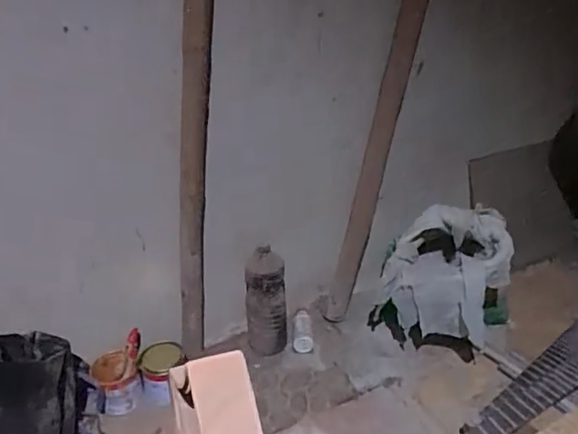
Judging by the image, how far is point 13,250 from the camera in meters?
1.136

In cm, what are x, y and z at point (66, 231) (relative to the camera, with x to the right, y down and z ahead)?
(-45.5, 2.9, 113.6)

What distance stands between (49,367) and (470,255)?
3.153ft

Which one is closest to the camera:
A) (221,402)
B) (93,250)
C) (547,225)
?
(221,402)

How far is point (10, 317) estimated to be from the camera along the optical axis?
3.984ft

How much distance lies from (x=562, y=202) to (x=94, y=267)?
138.2 cm

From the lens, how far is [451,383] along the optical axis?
133.5 cm

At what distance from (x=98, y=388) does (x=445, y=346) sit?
34.06 inches

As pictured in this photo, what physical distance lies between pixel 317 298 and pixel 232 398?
3.899 ft

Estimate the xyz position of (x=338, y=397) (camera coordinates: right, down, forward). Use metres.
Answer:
(0.120, 0.437, 1.341)

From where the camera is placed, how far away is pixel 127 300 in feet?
4.195

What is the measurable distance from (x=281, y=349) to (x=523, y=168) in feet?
3.044

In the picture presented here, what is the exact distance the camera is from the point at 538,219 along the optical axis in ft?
5.706

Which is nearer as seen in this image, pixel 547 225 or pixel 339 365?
pixel 339 365

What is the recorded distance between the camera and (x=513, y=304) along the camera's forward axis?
1722mm

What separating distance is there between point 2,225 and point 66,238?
0.411 ft

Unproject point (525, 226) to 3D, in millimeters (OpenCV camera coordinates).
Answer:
(747, 30, 1755)

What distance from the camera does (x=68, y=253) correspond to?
3.838 feet

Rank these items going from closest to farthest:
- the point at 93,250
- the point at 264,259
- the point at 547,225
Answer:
1. the point at 93,250
2. the point at 264,259
3. the point at 547,225

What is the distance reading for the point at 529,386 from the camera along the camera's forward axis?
4.030 feet

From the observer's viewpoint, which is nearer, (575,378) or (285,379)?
(575,378)

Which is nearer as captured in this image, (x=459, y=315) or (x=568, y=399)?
(x=568, y=399)

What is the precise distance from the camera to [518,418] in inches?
45.76
